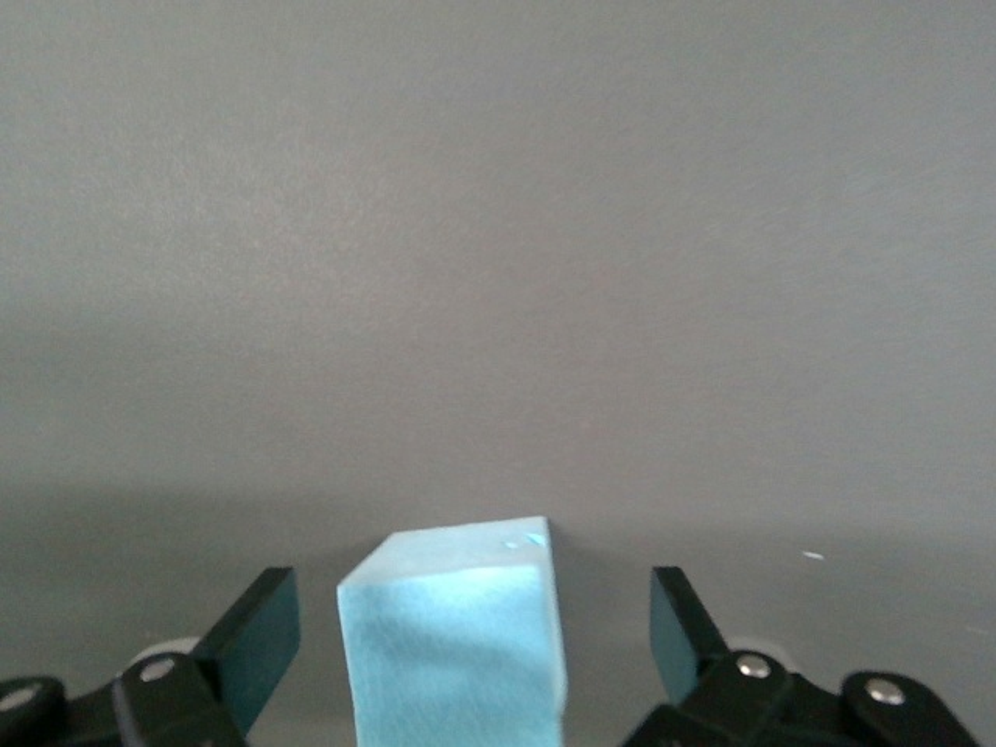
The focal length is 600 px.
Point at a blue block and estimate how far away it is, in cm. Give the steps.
Pixel: (447, 610)
Edges: (346, 654), (559, 630)
Size in the image = sqrt((559 - 346)^2 + (654 - 630)^2) = 214 px
True size ≈ 6.0 cm
Depth = focal length * true size / size in the image = 600 * 6.0 / 214 = 16.8 cm
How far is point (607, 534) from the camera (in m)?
0.22
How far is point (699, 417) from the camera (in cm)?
22.2
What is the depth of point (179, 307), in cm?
22.9
